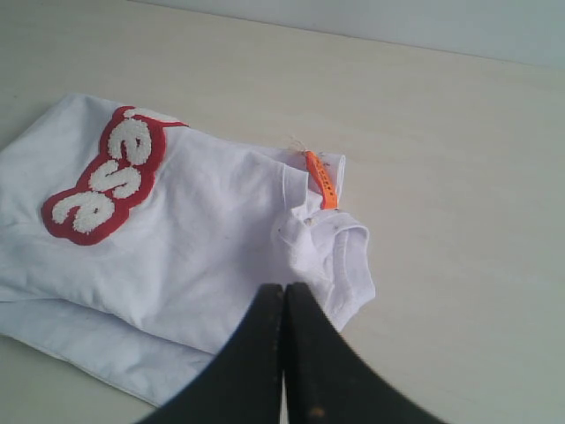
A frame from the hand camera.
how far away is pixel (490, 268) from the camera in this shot That's 0.329 m.
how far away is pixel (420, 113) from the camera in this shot That's 0.450 m.
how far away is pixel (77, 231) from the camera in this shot That's 0.330 m.
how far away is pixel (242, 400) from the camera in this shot That's 0.066 m.
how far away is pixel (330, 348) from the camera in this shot That's 0.083 m.
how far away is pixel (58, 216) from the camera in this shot That's 0.340 m.
